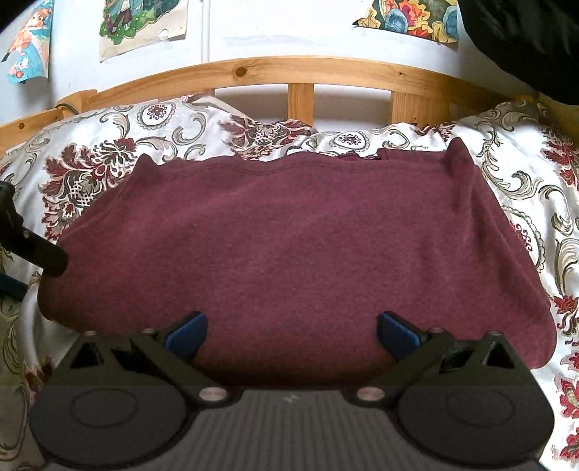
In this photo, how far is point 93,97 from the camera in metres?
0.408

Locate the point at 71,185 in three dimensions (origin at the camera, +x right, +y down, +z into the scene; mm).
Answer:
(-275, -82, 240)

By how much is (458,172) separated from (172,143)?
39.6 centimetres

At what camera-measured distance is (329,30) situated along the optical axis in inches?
15.54

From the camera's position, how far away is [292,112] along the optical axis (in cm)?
43.5

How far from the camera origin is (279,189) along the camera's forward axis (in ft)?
0.840

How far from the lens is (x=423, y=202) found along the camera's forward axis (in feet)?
0.736

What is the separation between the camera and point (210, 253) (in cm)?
18.5

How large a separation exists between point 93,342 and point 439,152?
340 millimetres

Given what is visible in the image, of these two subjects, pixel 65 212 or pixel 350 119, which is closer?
pixel 65 212

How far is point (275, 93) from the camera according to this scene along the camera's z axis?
0.431m

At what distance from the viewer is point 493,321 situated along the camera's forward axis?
0.131m

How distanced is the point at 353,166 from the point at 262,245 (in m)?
0.152

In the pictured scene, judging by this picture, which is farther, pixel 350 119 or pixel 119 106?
pixel 350 119

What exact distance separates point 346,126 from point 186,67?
0.335 meters

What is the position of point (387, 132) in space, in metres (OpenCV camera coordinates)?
(0.156, -0.196, 0.391)

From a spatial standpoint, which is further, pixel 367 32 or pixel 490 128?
pixel 367 32

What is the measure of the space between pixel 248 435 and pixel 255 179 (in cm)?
26.2

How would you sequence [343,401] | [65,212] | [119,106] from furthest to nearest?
1. [119,106]
2. [65,212]
3. [343,401]

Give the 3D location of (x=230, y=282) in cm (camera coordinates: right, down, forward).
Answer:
(-3.9, 1.9, 16.3)

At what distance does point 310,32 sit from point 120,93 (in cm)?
41.3

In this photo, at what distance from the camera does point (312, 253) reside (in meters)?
0.184

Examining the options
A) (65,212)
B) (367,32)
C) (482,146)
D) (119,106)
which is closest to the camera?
(65,212)
